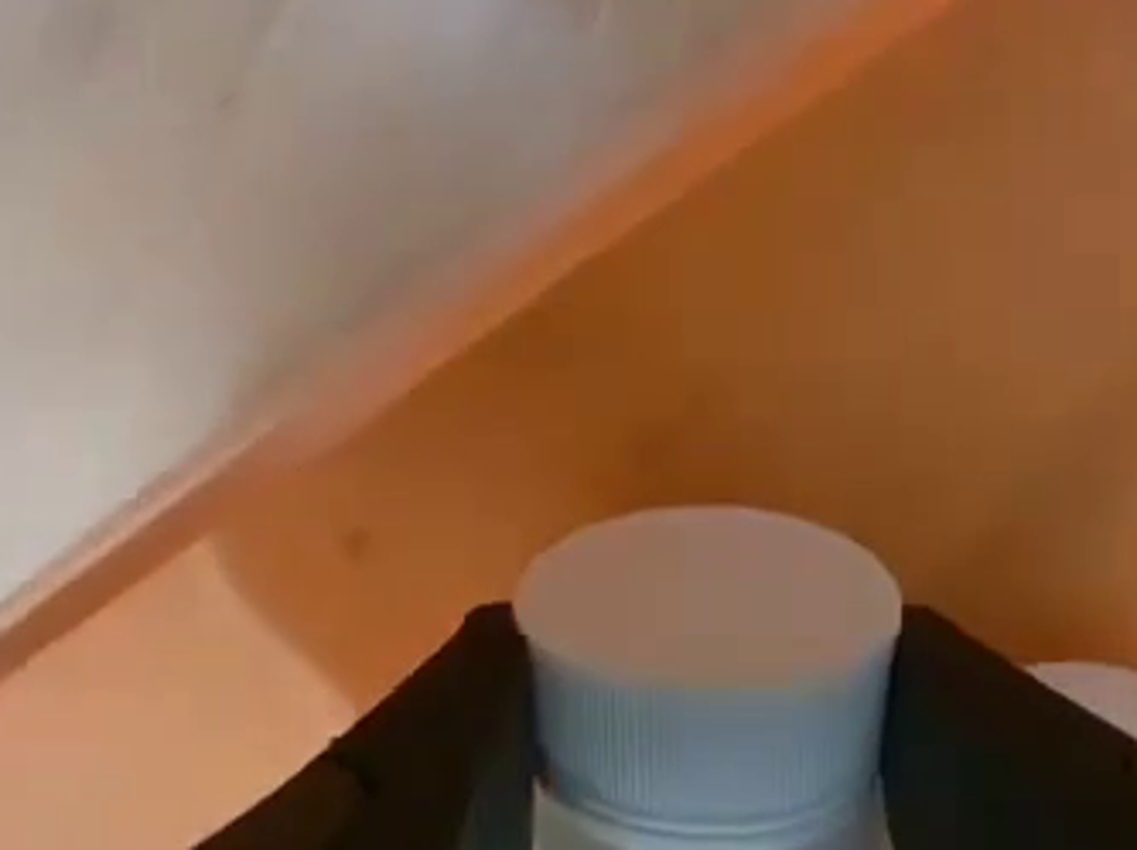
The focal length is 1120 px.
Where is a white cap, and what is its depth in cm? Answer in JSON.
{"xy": [708, 616], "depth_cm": 9.8}
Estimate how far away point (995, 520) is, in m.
0.124
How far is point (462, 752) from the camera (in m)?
0.075
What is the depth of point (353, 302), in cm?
11.3
